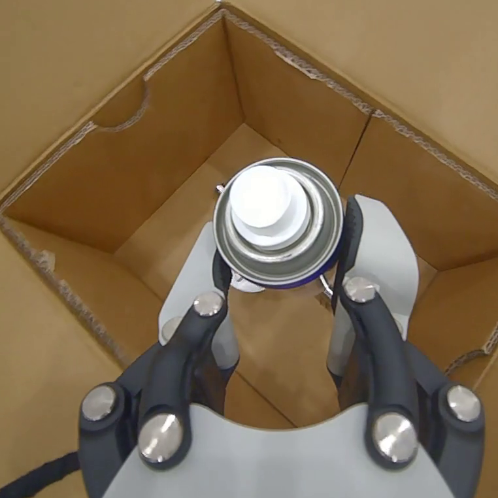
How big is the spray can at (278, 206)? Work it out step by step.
Physical size ≈ 4.4 cm
Endpoints: (278, 157), (278, 289)
Size in the image = 289 − 157 = 132 px
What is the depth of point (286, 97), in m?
0.279
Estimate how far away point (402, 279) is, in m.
0.091
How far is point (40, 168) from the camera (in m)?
0.214
